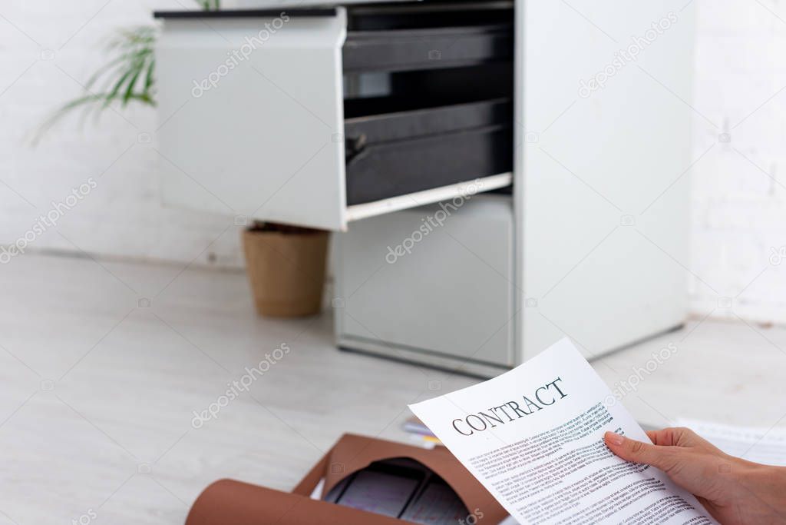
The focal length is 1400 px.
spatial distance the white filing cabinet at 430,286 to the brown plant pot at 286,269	0.55m
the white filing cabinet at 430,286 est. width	0.38m
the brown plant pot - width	0.23m
